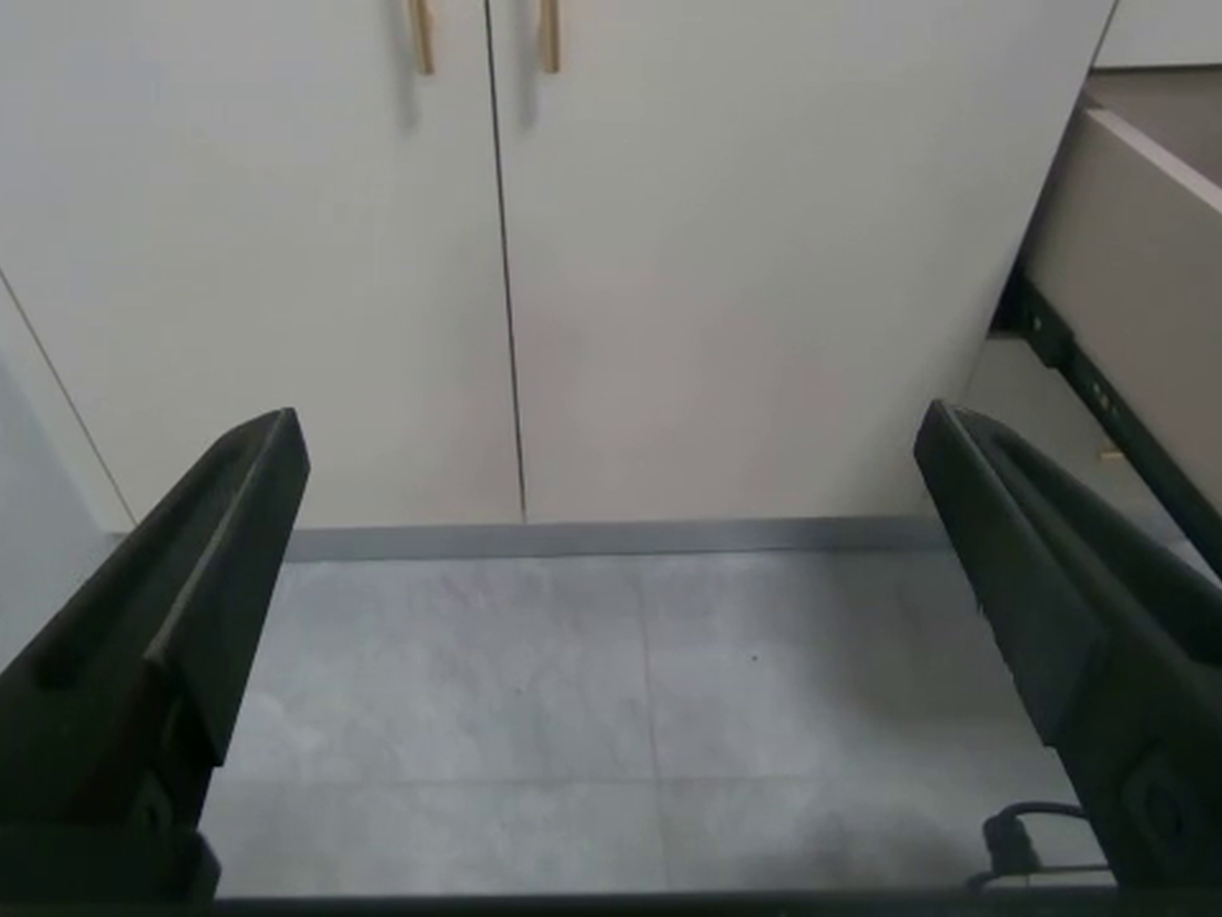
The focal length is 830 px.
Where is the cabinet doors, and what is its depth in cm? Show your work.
Location: (762, 230)
Opposite edges: (507, 261), (1011, 261)
Span in pixels = 1011 - 507 = 504 px
Real span ≈ 41.7 cm
Distance = focal length · real span / span in pixels = 830 · 41.7 / 504 = 68.7 cm
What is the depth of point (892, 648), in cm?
90.5
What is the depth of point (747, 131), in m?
0.607
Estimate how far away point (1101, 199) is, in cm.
59.8
